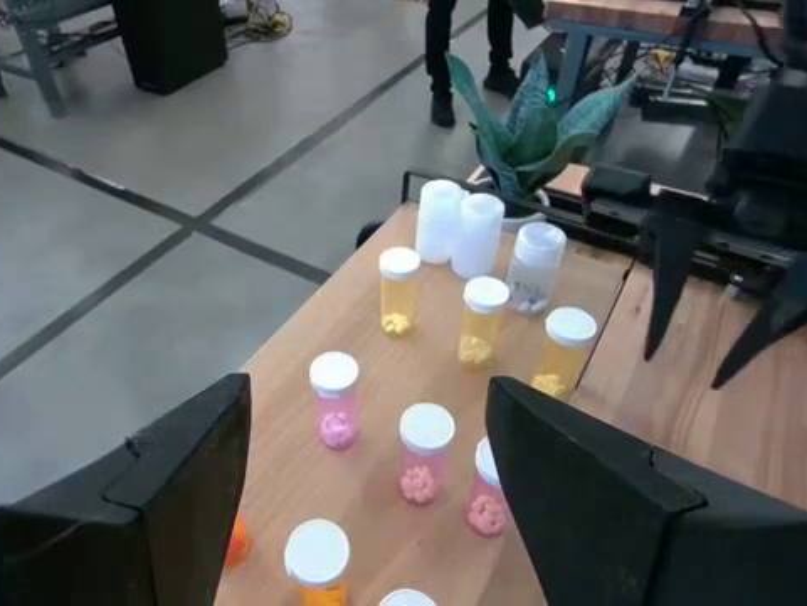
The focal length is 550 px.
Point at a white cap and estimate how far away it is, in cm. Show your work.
Position in the image: (316, 547)
Opposite edges: (284, 553), (348, 553)
Size in the image = 348 - 284 = 64 px
True size ≈ 2.6 cm
Distance from the camera = focal length * true size / size in the image = 550 * 2.6 / 64 = 22.3 cm
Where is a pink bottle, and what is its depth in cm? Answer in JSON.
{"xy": [335, 369], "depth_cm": 29.2}
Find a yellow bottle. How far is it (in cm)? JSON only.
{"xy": [399, 261], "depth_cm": 35.8}
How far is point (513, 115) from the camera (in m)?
0.605
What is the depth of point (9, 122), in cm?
308.3
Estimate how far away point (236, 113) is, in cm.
302.6
